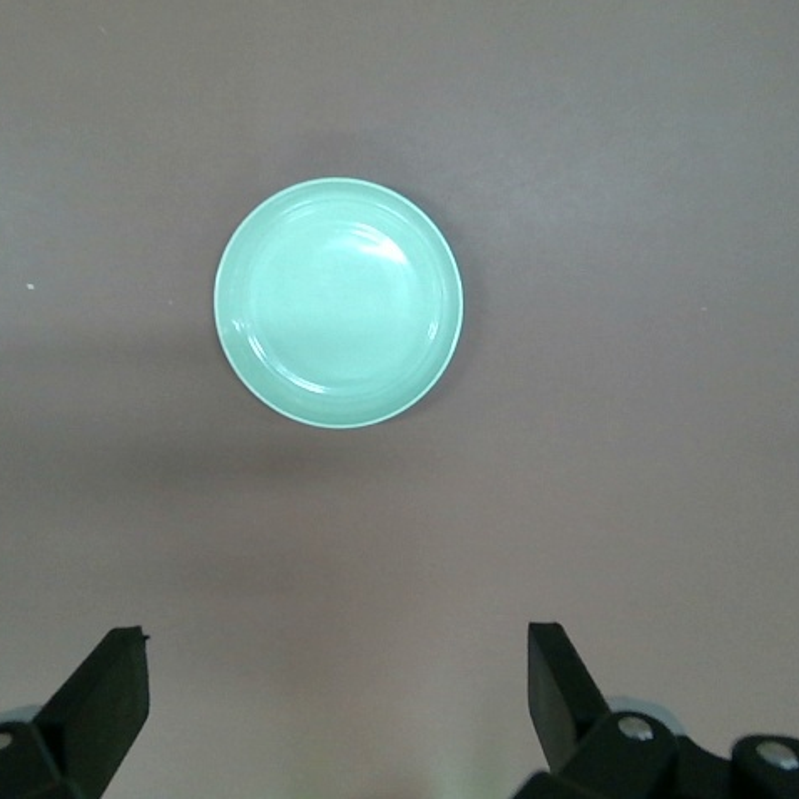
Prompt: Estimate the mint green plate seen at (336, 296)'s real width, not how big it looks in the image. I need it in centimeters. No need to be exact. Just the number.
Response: 20

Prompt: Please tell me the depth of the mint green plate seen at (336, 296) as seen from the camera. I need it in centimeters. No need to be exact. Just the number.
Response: 53

